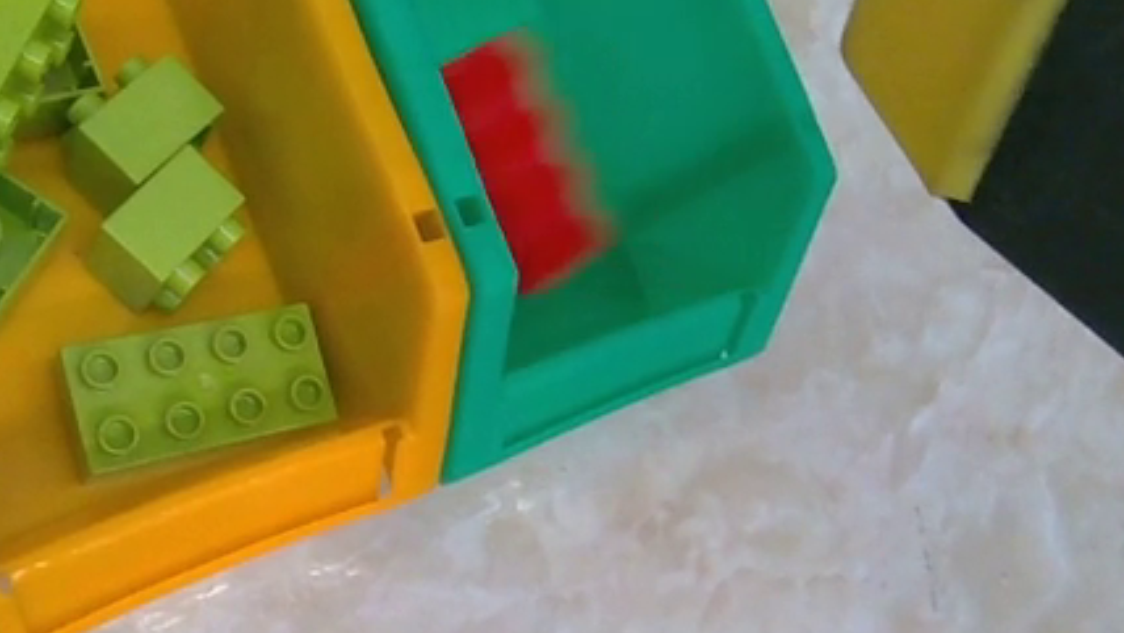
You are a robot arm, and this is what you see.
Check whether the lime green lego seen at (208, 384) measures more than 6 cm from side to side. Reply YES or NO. NO
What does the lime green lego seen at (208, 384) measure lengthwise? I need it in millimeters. 62 mm
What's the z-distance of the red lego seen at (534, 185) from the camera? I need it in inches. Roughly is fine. 11 in
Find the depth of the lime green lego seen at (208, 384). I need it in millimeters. 254 mm
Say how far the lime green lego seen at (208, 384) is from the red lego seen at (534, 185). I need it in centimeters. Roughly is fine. 10 cm
